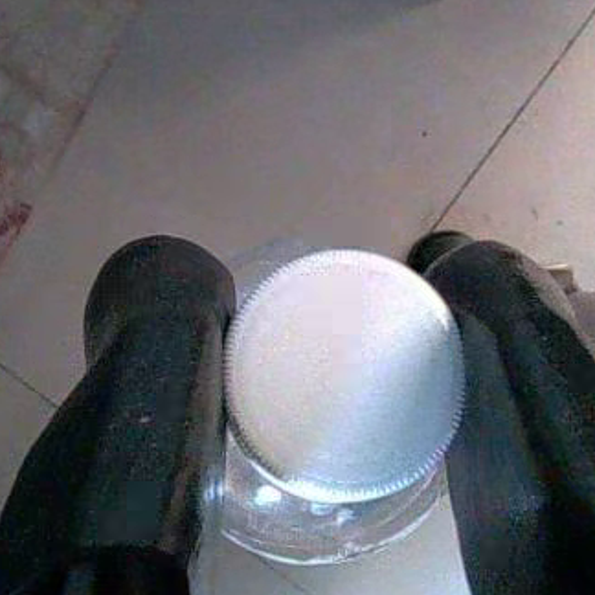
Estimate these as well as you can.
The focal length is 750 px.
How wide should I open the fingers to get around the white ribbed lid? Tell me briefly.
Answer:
From the image, the width of the white ribbed lid is estimated at 0.026m.
